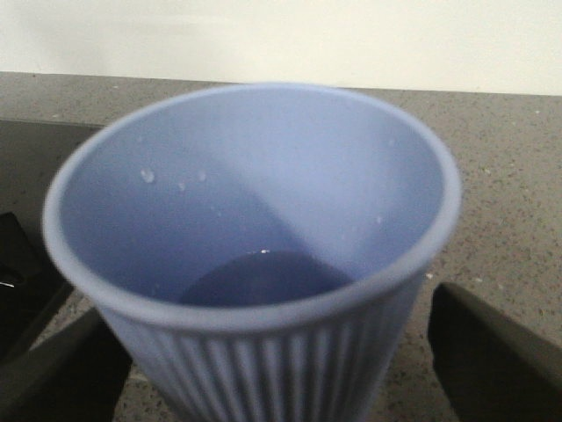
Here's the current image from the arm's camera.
Operator: How far do the fingertips need to slide left or right to match up with the cup seen at x=207, y=178?
Robot: About 25 millimeters left, I think.
Operator: How far forward is the cup seen at x=207, y=178, measured from the fingertips along where the gripper points?
Robot: Approximately 33 millimeters.
